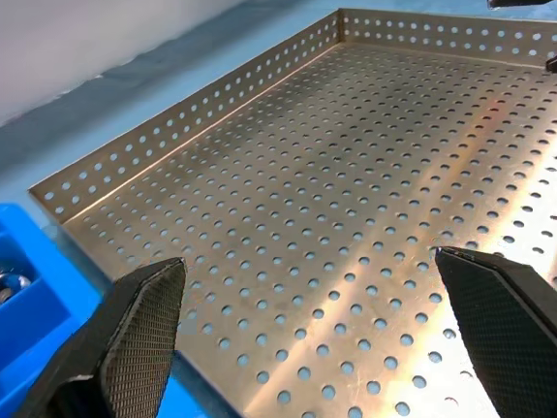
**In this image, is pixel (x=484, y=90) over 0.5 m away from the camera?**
No.

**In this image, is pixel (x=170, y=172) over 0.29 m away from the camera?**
Yes.

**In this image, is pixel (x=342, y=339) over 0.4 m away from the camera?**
No.

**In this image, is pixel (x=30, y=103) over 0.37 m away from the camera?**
Yes.

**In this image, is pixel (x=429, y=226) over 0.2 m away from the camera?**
Yes.

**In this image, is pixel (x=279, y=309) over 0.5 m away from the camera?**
No.

